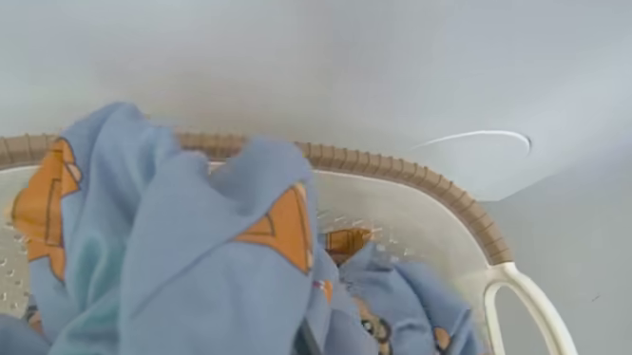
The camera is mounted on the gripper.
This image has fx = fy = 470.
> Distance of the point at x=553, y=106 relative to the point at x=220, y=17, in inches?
8.6
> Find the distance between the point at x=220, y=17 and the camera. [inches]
7.1
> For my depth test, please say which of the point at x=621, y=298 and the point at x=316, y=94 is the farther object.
point at x=621, y=298
